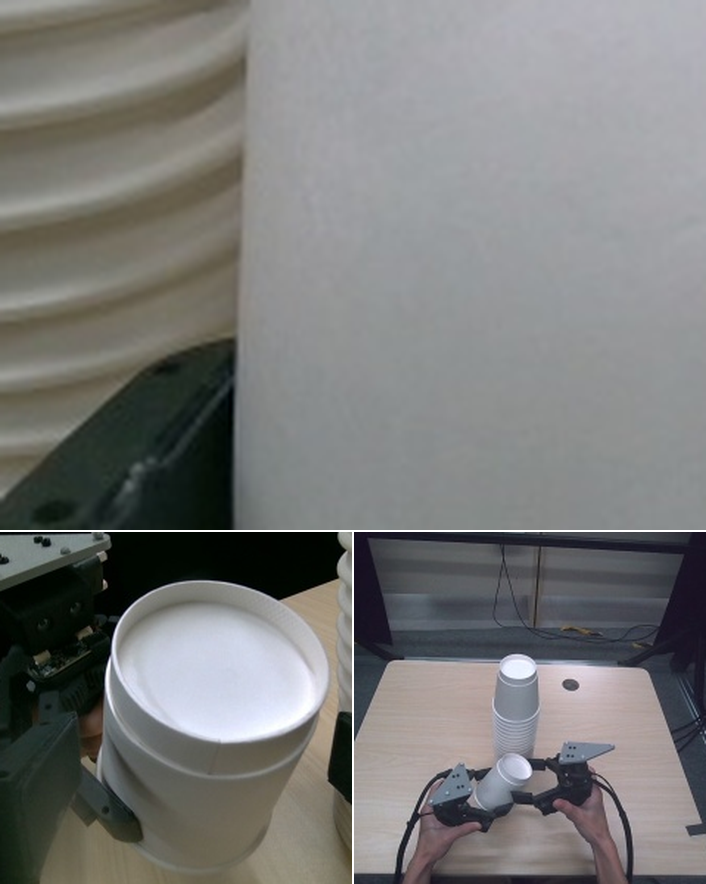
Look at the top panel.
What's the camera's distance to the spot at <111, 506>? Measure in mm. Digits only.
73
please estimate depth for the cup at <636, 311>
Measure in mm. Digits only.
58
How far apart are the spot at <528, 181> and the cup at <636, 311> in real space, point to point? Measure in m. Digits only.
0.011
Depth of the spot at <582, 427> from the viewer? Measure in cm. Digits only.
6.0
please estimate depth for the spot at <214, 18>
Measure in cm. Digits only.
13.6
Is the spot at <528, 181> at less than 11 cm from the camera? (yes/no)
Yes.
